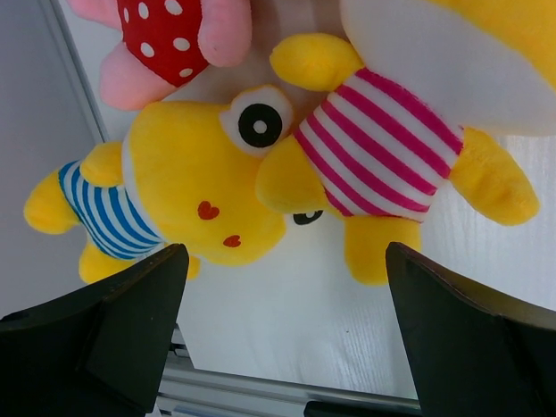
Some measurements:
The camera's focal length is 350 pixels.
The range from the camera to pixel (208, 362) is 37 centimetres.
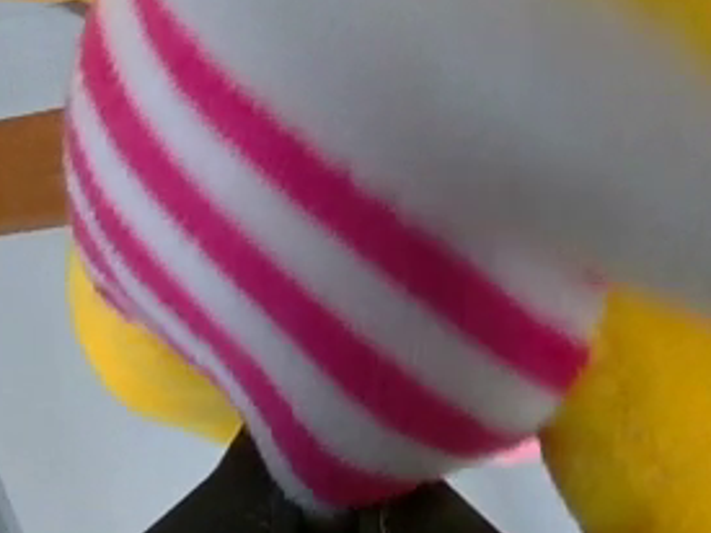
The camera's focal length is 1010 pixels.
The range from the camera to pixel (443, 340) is 8 centimetres.
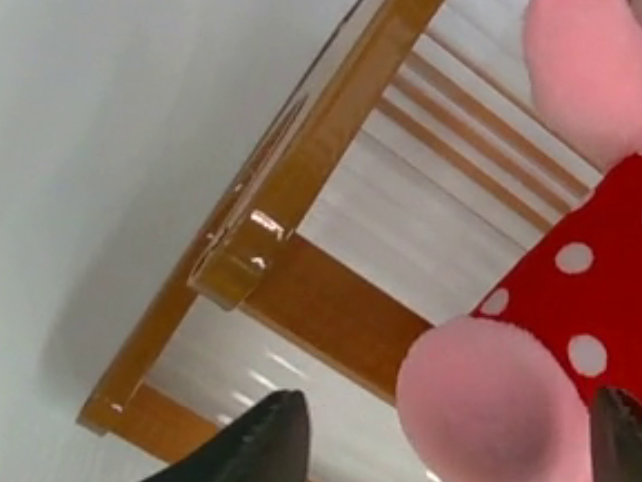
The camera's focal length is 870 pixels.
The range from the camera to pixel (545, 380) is 15 centimetres.
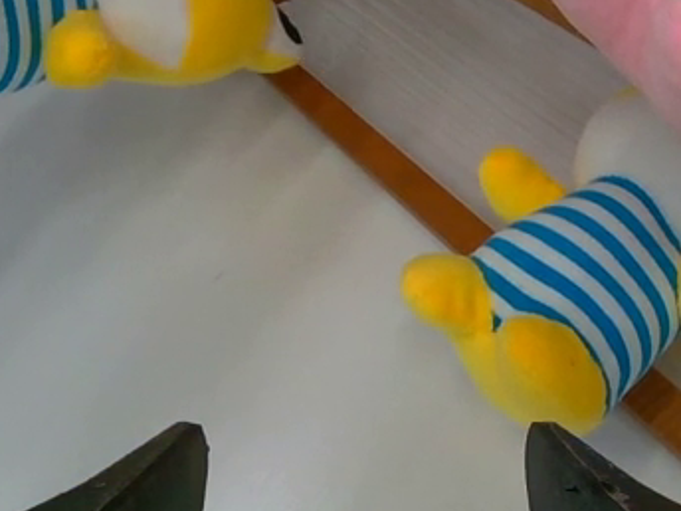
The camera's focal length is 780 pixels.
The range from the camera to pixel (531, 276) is 27 centimetres.
